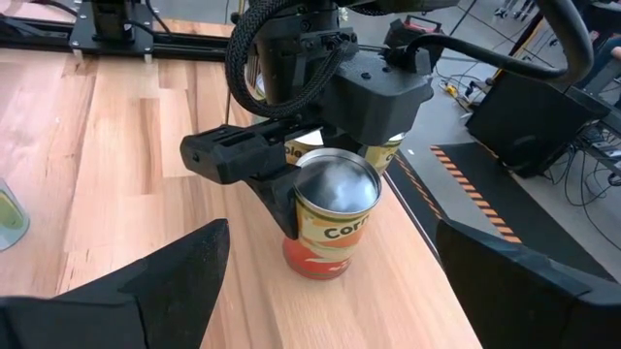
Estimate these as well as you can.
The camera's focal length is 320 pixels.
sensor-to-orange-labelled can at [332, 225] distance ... 234 millimeters.
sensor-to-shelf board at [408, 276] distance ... 332 millimeters.
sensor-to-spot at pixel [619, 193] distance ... 2253 millimeters.
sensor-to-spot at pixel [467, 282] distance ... 89 millimeters.
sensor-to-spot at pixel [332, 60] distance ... 188 millimeters.
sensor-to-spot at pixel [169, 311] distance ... 68 millimeters.
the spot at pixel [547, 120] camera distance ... 1869 millimeters.
